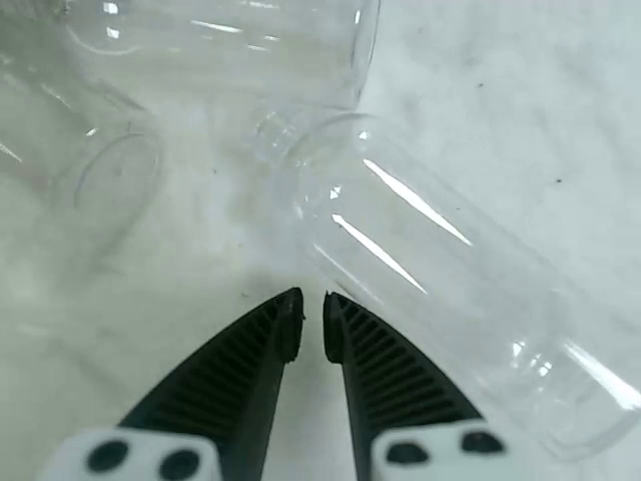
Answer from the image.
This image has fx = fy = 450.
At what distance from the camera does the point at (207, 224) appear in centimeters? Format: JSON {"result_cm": 16.9}
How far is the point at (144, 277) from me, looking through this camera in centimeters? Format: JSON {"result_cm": 16.8}
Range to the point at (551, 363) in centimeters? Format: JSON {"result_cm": 15.5}
